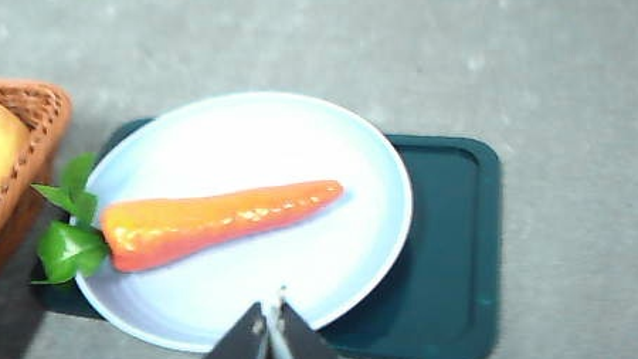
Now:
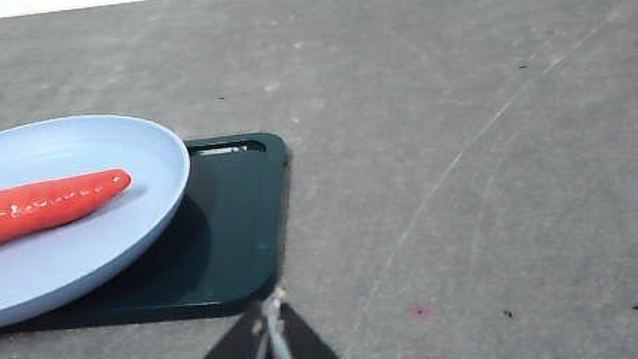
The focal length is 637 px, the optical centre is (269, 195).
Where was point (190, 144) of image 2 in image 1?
[393, 139]
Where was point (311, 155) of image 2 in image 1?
[525, 175]
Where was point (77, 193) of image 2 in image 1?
[294, 203]
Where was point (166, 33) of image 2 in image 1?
out of view
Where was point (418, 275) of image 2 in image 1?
out of view
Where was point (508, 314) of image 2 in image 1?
out of view
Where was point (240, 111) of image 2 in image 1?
[442, 94]
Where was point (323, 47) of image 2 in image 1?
[534, 11]
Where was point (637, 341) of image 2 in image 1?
out of view
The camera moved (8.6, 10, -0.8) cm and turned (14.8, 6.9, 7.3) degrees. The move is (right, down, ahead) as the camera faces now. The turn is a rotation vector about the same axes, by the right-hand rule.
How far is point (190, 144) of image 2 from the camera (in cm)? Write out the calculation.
Match in image 1: (393, 139)
Lens distortion: small
With the camera's turn undone = (393, 139) rotated by (-14.8, -6.9, -7.3) degrees = (318, 294)
Disparity in y = 294 - 144 = 150 px
Pixels from centre = 294 - 195 = 99 px
Depth = (focal length * move down - pixels from centre * move ahead) / disparity = (637 * 10 - 99 * (-0.8)) / 150 = (6370 - (-79.2)) / 150 = 6449.2 / 150 = 43.0 cm
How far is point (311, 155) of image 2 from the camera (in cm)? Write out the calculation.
Match in image 1: (525, 175)
Lens distortion: small
With the camera's turn undone = (525, 175) rotated by (-14.8, -6.9, -7.3) degrees = (449, 312)
Disparity in y = 312 - 155 = 157 px
Pixels from centre = 312 - 195 = 117 px
Depth = (focal length * move down - pixels from centre * move ahead) / disparity = (637 * 10 - 117 * (-0.8)) / 157 = (6370 - (-93.6)) / 157 = 6463.6 / 157 = 41.2 cm
